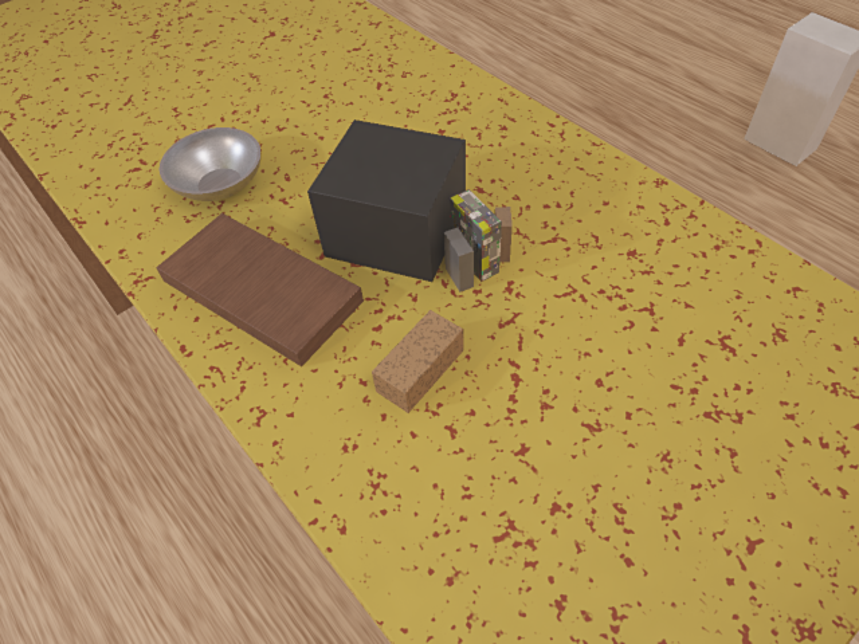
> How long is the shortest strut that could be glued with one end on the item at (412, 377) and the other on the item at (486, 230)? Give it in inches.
3.1 inches
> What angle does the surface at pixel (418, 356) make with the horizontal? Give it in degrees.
0°
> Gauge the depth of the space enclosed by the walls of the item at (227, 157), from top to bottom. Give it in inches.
1.4 inches
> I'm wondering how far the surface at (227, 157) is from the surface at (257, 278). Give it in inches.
8.7 inches
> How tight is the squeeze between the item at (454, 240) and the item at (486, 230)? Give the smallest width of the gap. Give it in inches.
0.2 inches
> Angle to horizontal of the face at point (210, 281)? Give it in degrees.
0°
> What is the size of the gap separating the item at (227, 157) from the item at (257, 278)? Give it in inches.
0.9 inches
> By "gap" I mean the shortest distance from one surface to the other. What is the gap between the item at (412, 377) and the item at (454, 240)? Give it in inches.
2.2 inches
